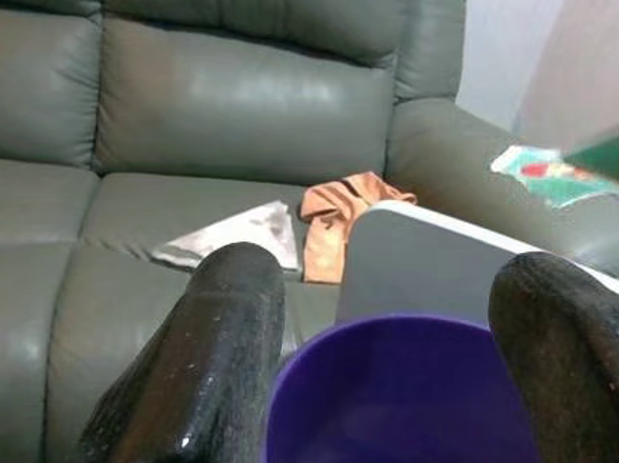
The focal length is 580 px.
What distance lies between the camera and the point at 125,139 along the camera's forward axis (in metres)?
0.985

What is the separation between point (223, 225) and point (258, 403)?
78.9 cm

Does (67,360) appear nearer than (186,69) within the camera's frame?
Yes

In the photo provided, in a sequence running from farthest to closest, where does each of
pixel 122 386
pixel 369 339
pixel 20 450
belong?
pixel 20 450 → pixel 369 339 → pixel 122 386

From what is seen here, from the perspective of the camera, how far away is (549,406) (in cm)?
8.1

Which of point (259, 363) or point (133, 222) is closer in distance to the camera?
point (259, 363)

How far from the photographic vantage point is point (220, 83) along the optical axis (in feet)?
3.308

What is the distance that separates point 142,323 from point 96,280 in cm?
9.3

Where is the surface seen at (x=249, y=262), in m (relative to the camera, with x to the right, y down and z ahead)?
(-0.010, 0.005, 0.097)

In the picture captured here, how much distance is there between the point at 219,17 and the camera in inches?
40.14

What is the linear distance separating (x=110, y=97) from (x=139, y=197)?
202mm

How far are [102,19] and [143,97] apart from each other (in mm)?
155

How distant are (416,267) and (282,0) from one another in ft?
2.150

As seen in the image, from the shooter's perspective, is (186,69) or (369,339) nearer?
(369,339)

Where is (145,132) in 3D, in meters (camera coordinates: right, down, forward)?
(-0.273, -0.166, 0.983)

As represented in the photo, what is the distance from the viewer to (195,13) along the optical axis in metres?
1.006

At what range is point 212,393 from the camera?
6.2cm

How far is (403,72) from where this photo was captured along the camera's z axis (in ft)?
3.810

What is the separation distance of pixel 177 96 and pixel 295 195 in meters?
0.256

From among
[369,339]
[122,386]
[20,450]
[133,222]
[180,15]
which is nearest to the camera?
[122,386]

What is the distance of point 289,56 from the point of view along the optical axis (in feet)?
3.511

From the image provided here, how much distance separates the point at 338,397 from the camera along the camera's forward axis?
481 millimetres

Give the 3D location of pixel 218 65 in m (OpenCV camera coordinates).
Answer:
(-0.158, -0.291, 1.017)
